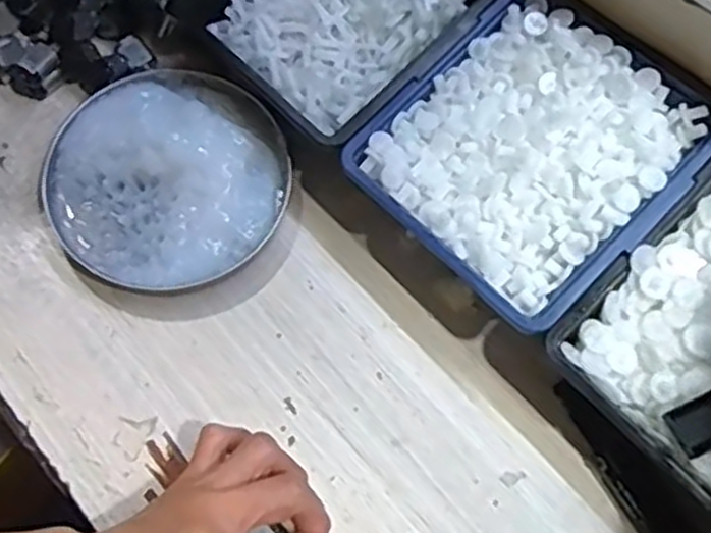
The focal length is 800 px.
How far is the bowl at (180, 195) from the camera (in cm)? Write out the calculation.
Edges: (38, 182), (293, 182)
True span ≈ 15.3 cm
Apparent span = 293 - 38 = 255 px
Depth = focal length × true span / apparent span = 800 × 15.3 / 255 = 48.0 cm
